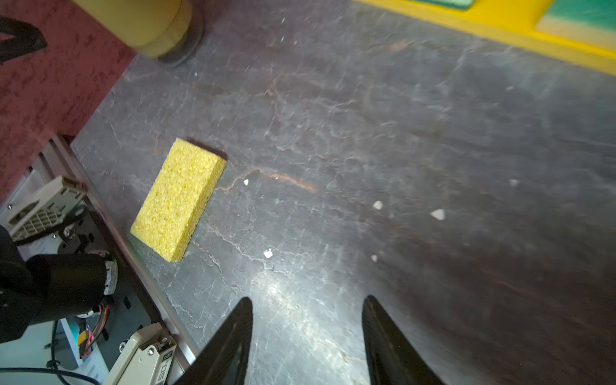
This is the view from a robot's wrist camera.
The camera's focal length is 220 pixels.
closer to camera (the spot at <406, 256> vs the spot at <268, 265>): The spot at <406, 256>
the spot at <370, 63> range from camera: 23.5 cm
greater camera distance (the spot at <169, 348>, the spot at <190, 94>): The spot at <190, 94>
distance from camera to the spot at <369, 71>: 23.3 cm
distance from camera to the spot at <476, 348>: 15.5 cm
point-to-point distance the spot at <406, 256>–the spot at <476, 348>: 7.1 cm
